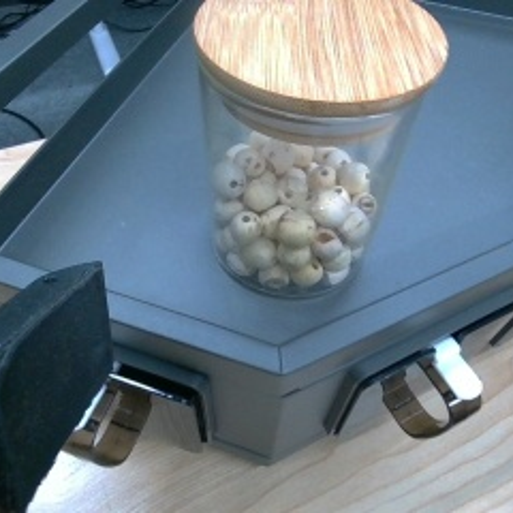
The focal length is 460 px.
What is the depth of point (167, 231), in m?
0.171
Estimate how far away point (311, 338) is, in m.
0.129
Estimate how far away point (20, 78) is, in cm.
15.3
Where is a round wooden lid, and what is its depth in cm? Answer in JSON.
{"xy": [319, 58], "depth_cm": 10.2}
